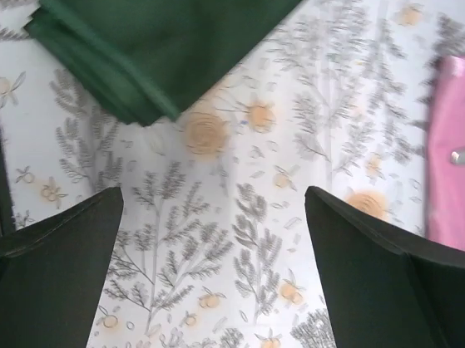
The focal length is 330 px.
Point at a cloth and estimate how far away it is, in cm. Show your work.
Pixel: (259, 131)
Edge pixels: (3, 148), (422, 148)
Size in the image = 422 - 3 = 419 px
Real size ≈ 29.1 cm
Depth = focal length · real size / size in the image = 330 · 29.1 / 419 = 22.9 cm
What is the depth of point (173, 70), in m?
0.170
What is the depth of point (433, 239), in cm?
26.7
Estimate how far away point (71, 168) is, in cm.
19.0
